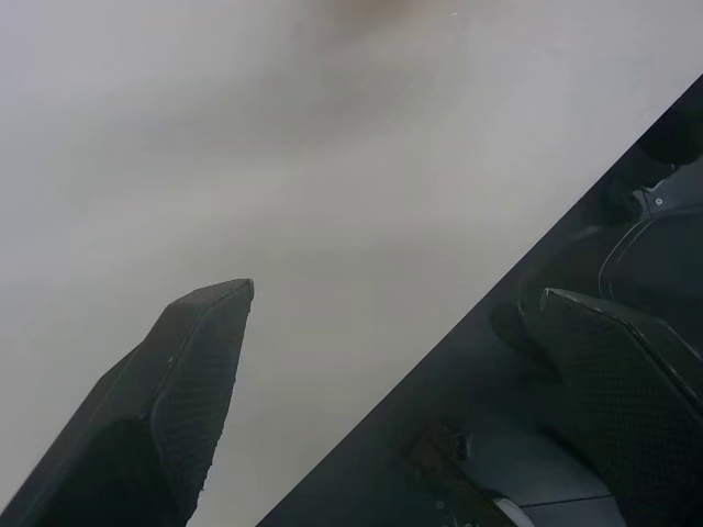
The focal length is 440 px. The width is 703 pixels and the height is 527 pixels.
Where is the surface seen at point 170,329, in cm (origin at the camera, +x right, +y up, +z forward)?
(-2.9, -1.1, 7.0)

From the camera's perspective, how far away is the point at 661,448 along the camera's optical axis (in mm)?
63

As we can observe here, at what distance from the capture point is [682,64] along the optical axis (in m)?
0.193

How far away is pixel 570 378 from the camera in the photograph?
89mm

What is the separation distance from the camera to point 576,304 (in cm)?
8.8

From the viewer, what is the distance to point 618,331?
0.074 m

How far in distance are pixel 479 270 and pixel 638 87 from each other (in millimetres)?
113

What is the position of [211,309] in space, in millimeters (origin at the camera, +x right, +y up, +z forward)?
(-25, -8, 77)

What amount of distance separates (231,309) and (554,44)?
7.83 inches

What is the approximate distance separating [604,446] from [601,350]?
0.017 meters

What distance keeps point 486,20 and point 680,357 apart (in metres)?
0.189

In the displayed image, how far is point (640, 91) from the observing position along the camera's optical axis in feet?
0.640

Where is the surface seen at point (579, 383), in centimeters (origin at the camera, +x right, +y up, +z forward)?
(4.5, -2.4, 8.6)

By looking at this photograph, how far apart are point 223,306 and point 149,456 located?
0.030m

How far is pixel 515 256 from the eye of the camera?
0.627 feet

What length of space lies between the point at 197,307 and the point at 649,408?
7.5 cm

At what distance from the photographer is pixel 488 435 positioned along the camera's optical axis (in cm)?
84.9

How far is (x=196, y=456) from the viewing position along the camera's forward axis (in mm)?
71
